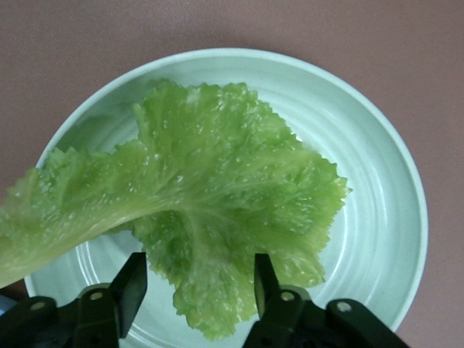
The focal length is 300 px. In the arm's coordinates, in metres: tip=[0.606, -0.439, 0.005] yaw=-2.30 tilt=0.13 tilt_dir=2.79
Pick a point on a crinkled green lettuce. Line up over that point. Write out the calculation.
Crinkled green lettuce: pixel (214, 185)
Going straight down, the gripper lands at: (199, 278)
Error right in the picture: about 0.009 m
Error up in the picture: about 0.058 m
Picture right, in the arm's axes = (cos(yaw), sin(yaw)) = (cos(-2.30), sin(-2.30)) = (-0.666, -0.746)
Picture up, in the arm's axes = (-sin(yaw), cos(yaw)) = (0.746, -0.666)
Move = error right * picture right + error up * picture up = 0.009 * (-0.666, -0.746) + 0.058 * (0.746, -0.666) = (0.037, -0.045) m
Goal = tip + move = (0.606, -0.439) + (0.037, -0.045) = (0.643, -0.484) m
Distance to move = sqrt(0.037^2 + (-0.045)^2) = 0.058 m
Lined up already (within 0.02 m)? 0.058 >= 0.02, so no
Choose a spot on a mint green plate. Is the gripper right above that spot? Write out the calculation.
Mint green plate: pixel (373, 256)
Going straight down, the gripper lands at: (199, 278)
Error right in the picture: about 0.096 m
Error up in the picture: about 0.009 m
Picture right, in the arm's axes = (cos(yaw), sin(yaw)) = (cos(-2.30), sin(-2.30)) = (-0.666, -0.746)
Picture up, in the arm's axes = (-sin(yaw), cos(yaw)) = (0.746, -0.666)
Move = error right * picture right + error up * picture up = 0.096 * (-0.666, -0.746) + 0.009 * (0.746, -0.666) = (-0.057, -0.078) m
Goal = tip + move = (0.606, -0.439) + (-0.057, -0.078) = (0.549, -0.517) m
Distance to move = sqrt((-0.057)^2 + (-0.078)^2) = 0.097 m
Lined up (within 0.02 m)? 0.097 >= 0.02, so no
